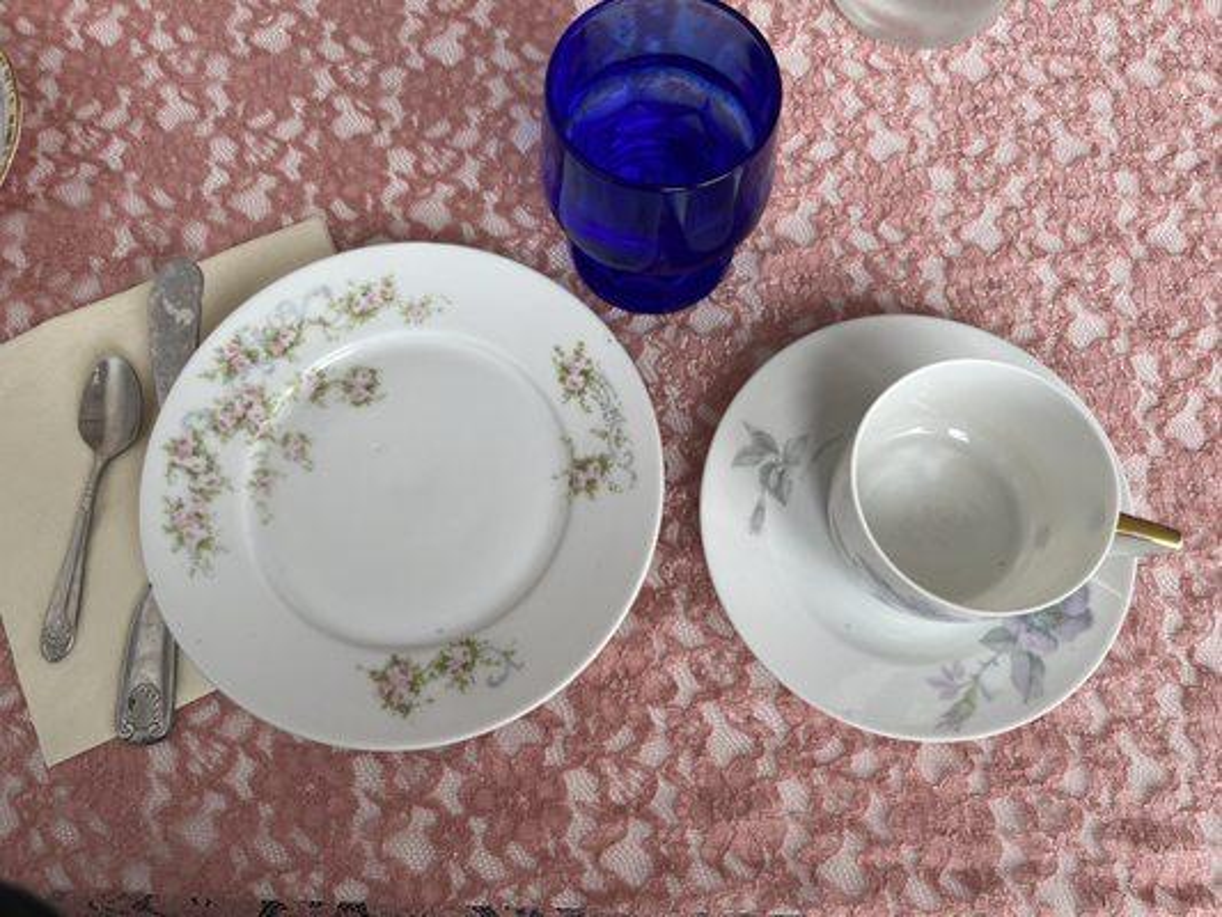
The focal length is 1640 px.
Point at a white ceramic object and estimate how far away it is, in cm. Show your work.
Pixel: (402, 496)
Opposite edges: (173, 629), (631, 363)
Apparent size = sqrt((631 - 173)^2 + (629 - 363)^2) = 530 px
Actual size ≈ 18.2 cm
Distance = focal length * actual size / apparent size = 1640 * 18.2 / 530 = 56.3 cm
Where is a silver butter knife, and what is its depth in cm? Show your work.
Pixel: (147, 620)
Opposite edges: (138, 743), (179, 257)
Apparent size = sqrt((179 - 138)^2 + (743 - 257)^2) = 488 px
Actual size ≈ 16.5 cm
Distance = focal length * actual size / apparent size = 1640 * 16.5 / 488 = 55.5 cm
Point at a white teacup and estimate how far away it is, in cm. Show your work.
Pixel: (980, 494)
Opposite edges: (833, 480), (1177, 535)
Apparent size = sqrt((1177 - 833)^2 + (535 - 480)^2) = 348 px
Actual size ≈ 11.9 cm
Distance = focal length * actual size / apparent size = 1640 * 11.9 / 348 = 56.1 cm
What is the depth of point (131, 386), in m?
0.579
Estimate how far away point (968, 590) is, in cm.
55.7
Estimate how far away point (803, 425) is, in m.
0.576
